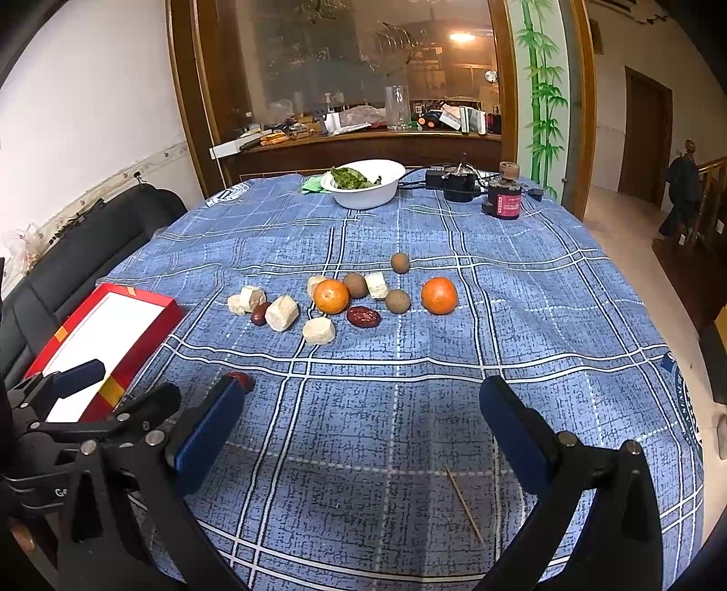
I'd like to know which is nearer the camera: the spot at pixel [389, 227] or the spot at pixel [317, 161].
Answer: spot at pixel [389, 227]
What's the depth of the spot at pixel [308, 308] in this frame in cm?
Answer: 27.2
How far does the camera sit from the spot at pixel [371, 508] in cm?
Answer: 12.8
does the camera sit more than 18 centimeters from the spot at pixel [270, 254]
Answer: Yes
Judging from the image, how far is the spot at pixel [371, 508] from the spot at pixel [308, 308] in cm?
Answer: 19.1
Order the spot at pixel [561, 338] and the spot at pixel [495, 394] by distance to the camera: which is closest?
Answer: spot at pixel [495, 394]
